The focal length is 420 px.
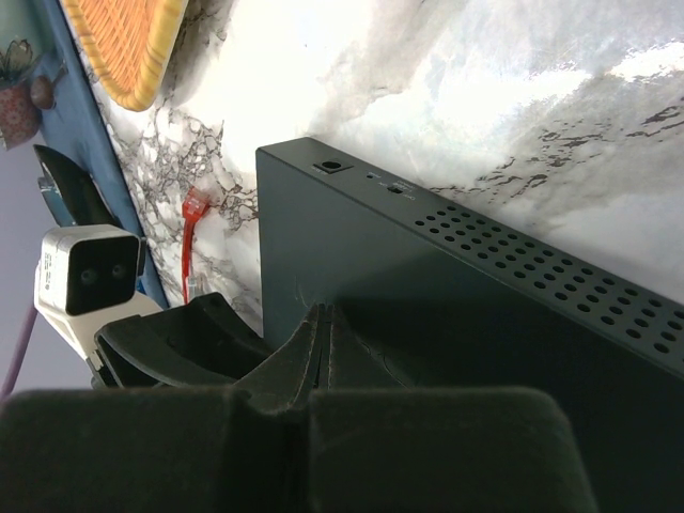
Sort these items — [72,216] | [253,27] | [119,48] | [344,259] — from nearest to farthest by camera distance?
[344,259]
[253,27]
[119,48]
[72,216]

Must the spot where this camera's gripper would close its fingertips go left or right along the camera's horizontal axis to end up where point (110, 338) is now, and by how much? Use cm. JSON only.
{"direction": "left", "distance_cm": 10.4}

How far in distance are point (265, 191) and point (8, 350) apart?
65.0 centimetres

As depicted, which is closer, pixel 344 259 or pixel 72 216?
pixel 344 259

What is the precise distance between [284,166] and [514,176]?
73 millimetres

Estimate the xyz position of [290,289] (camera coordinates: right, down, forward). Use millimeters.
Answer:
(-22, 12, 171)

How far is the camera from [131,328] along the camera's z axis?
207mm

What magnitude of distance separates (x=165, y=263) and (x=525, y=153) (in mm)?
340

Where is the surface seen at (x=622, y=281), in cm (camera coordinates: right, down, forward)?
(6.4, 0.5, 9.6)

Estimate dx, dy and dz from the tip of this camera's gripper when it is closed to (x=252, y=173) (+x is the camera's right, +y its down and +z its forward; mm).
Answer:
(-40, -62, 62)

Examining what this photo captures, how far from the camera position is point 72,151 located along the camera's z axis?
459 millimetres

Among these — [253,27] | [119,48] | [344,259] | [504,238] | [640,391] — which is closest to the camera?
[640,391]

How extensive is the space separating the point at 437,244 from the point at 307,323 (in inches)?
1.75

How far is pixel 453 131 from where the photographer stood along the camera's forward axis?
4.74 inches

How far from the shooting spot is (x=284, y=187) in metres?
0.15

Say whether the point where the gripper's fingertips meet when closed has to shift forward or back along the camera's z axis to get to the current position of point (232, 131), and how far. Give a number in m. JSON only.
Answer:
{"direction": "forward", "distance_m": 0.062}

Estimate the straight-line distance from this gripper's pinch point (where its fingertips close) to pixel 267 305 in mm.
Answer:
52

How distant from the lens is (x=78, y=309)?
0.704ft

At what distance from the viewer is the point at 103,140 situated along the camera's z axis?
0.37 m

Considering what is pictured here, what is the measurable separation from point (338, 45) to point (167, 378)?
6.01 inches

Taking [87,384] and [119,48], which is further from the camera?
[87,384]

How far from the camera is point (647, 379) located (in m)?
0.08

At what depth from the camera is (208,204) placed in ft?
0.86

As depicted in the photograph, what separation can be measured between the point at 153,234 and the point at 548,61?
353 mm

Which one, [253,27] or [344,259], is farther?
[253,27]

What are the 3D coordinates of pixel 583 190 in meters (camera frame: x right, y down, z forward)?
(0.057, -0.016, 0.100)

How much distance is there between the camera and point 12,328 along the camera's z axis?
0.60 m
